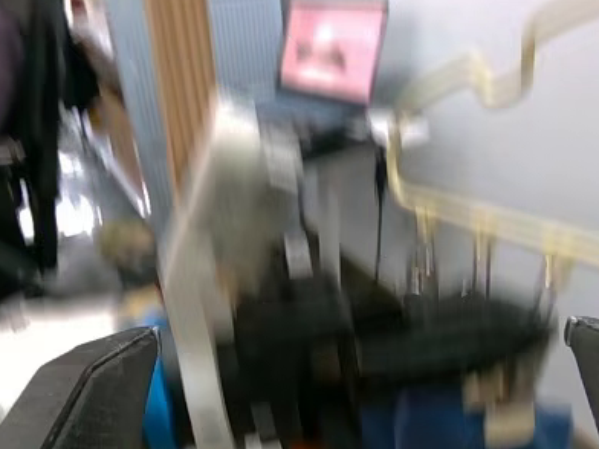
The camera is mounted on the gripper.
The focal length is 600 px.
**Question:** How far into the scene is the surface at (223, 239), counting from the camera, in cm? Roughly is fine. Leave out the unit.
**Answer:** 16

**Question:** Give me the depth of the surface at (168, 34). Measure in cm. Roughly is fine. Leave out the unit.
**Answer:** 48

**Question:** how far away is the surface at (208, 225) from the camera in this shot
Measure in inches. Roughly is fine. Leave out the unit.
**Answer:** 6

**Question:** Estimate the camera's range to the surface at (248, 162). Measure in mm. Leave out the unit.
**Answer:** 152

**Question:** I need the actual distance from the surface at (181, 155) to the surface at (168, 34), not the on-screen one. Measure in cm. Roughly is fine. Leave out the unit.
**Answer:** 10

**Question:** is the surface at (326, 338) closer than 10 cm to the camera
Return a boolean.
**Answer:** false

